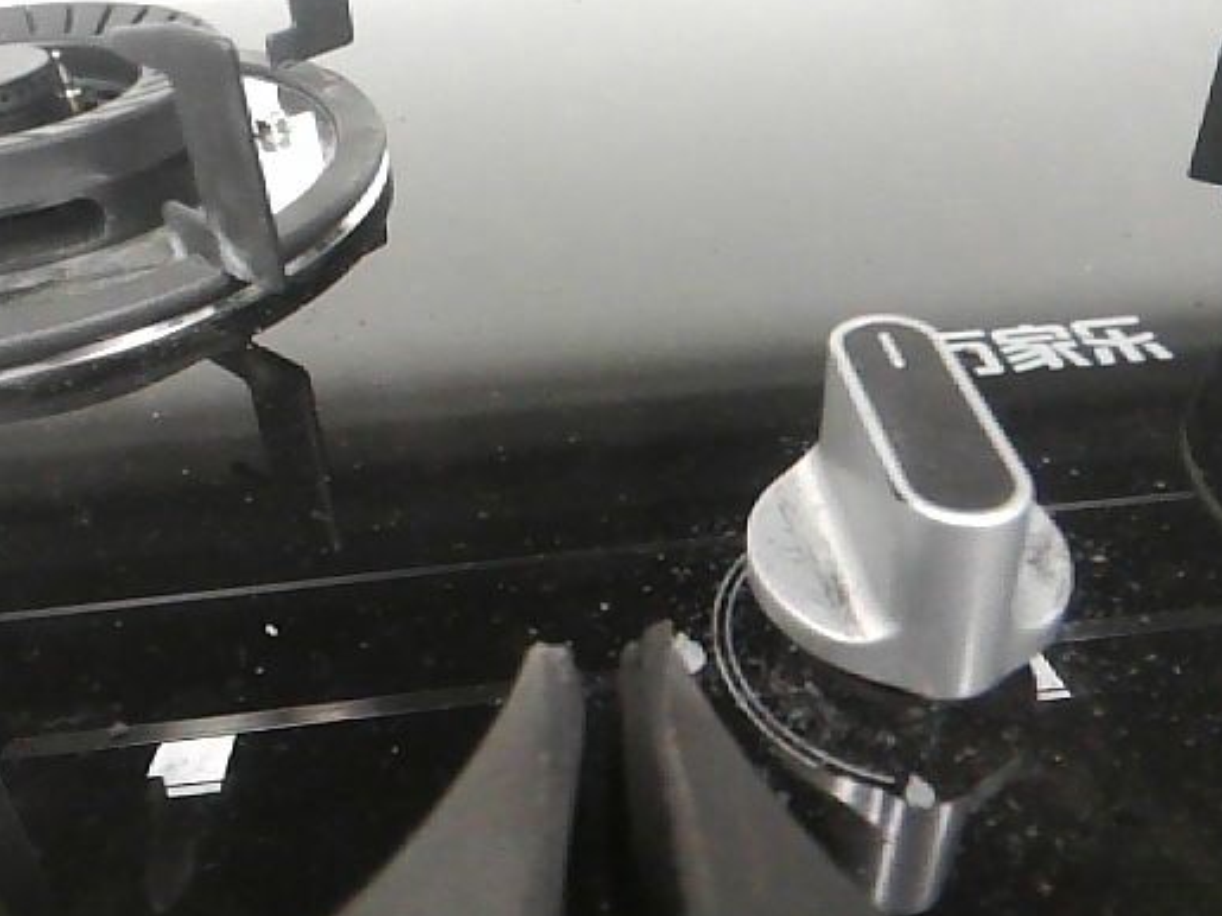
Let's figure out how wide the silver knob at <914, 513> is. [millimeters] 38
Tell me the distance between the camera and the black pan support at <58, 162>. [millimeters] 275
